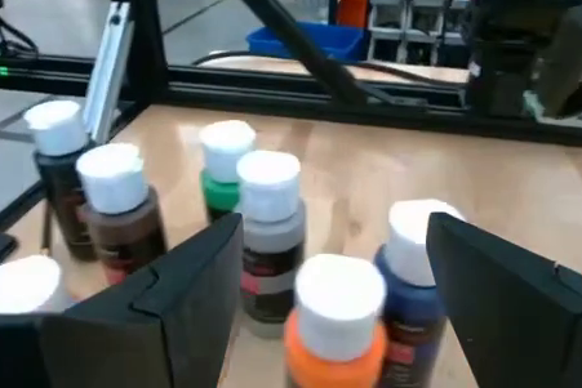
Could you tell me the width of the white cap located at (338, 282)? (in inches) Answer in a sentence. My estimate is 1 inch.
